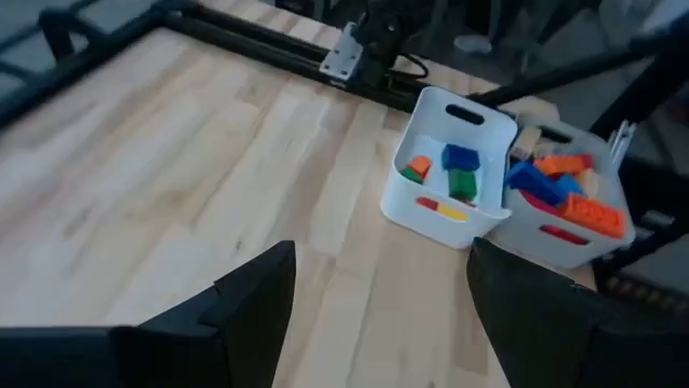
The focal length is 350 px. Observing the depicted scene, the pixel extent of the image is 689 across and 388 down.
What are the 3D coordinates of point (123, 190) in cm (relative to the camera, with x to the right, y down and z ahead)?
(-24.6, -0.8, 37.9)

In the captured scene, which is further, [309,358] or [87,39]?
[87,39]

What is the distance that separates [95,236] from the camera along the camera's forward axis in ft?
1.12

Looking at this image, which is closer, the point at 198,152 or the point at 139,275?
the point at 139,275

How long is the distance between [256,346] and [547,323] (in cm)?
5.9

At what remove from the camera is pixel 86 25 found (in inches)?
18.85

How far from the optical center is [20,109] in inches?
16.07

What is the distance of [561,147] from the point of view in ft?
1.66

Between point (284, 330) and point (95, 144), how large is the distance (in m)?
0.43

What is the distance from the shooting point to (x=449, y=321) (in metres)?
0.37

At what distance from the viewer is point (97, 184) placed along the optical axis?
14.80 inches

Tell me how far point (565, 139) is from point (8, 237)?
68.2cm

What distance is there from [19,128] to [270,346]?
0.49 meters

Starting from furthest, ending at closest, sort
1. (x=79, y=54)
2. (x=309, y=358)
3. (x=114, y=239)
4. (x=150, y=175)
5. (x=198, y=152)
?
(x=79, y=54) → (x=198, y=152) → (x=150, y=175) → (x=114, y=239) → (x=309, y=358)

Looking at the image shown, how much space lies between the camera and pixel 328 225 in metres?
0.41

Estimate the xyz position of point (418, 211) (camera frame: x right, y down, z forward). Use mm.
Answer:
(80, 16, 398)

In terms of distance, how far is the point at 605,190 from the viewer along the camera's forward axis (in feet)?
1.46
